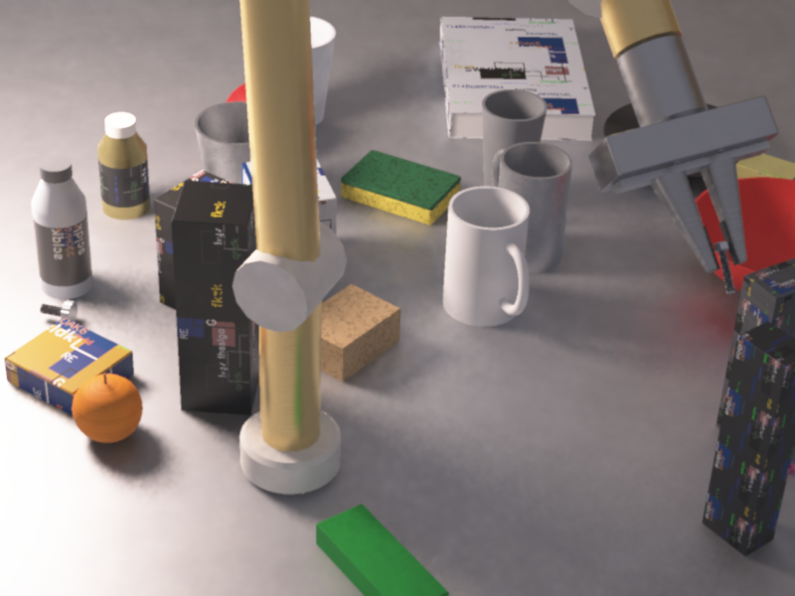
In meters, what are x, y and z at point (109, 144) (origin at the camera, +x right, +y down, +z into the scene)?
(-0.291, -0.155, 1.709)

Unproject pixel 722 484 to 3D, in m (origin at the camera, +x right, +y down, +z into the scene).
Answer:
(0.263, 0.151, 1.369)

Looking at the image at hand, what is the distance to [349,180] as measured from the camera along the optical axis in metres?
1.783

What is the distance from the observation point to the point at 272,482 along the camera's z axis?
4.624 feet

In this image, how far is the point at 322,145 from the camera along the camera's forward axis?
188.7 cm

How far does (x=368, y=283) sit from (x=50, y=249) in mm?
310

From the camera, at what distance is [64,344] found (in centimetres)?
153.0

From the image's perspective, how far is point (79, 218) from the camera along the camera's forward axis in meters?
1.593

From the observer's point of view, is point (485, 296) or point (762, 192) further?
point (762, 192)

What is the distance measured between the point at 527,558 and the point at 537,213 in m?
0.414

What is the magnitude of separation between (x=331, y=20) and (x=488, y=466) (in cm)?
85.8

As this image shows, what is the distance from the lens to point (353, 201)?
179.5 centimetres

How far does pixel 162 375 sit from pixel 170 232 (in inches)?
5.33

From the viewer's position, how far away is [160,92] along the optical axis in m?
1.971

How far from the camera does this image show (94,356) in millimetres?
1518

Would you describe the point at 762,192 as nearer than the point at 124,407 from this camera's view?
No

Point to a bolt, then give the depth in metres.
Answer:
[724, 264], 1.163 metres

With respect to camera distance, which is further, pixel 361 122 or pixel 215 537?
pixel 361 122
